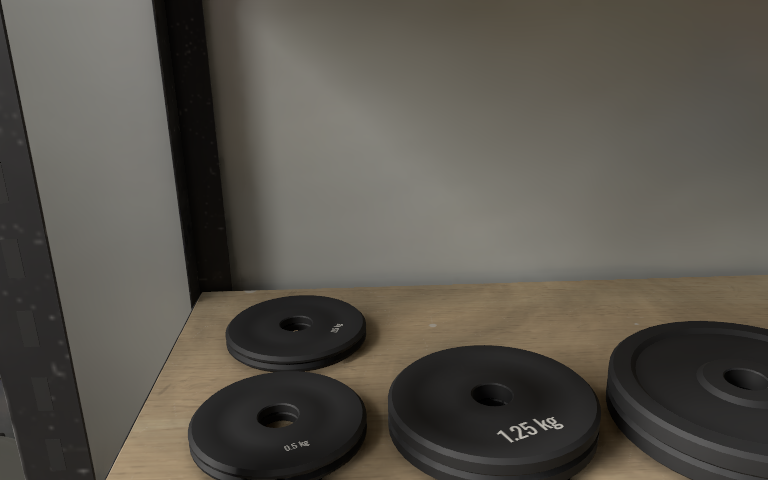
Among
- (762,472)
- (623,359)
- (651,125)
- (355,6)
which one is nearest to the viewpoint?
(762,472)

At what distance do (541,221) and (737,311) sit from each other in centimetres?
21.5

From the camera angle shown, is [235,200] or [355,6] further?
[235,200]

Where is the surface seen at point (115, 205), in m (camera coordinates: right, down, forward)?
(-0.290, -0.037, 0.767)

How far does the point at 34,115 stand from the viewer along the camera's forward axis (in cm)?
73.1

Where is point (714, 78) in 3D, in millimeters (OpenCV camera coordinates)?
(343, -168, 736)

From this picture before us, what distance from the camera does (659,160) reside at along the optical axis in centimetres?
76.5

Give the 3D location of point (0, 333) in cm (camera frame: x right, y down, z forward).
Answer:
(-19.3, 4.7, 35.7)

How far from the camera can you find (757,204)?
78.6 centimetres

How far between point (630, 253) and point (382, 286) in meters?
0.28

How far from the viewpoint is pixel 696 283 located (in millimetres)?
774

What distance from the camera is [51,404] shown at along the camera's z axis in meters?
0.37

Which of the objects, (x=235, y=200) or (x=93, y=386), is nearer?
(x=235, y=200)

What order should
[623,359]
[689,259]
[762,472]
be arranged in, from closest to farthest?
[762,472]
[623,359]
[689,259]

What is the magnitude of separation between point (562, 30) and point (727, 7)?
0.17m

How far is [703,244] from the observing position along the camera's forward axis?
0.80 meters

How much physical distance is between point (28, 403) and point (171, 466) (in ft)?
0.51

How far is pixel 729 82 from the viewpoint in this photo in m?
0.74

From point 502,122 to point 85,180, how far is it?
1.466 ft

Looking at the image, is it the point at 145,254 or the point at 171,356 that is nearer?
the point at 171,356

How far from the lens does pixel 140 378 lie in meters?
0.84

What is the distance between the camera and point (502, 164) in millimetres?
762

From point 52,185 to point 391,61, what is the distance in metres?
0.38
